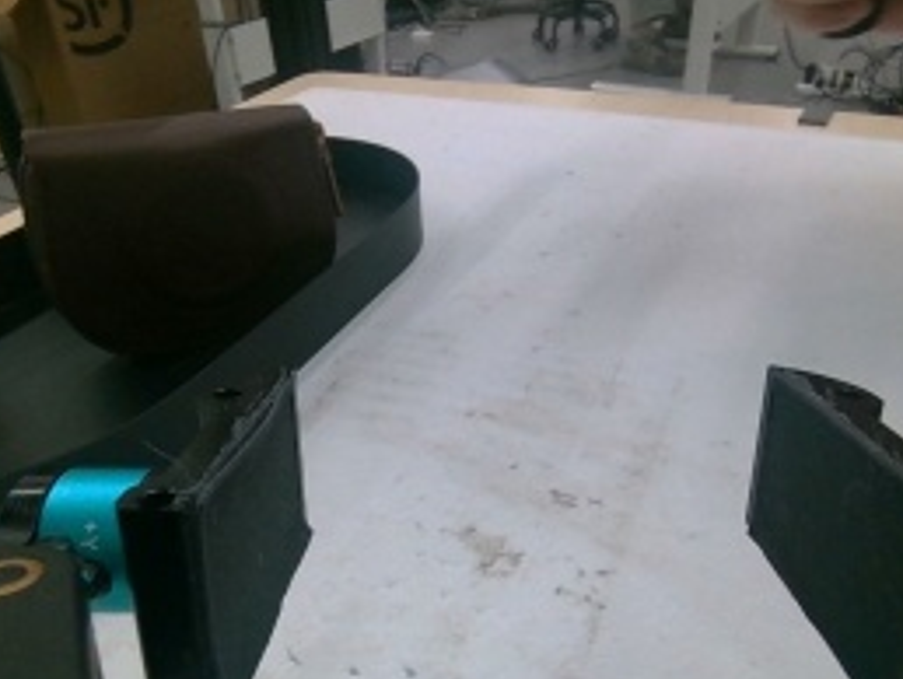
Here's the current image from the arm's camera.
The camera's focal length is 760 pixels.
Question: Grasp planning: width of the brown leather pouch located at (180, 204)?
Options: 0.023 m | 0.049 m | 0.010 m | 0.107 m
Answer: 0.107 m

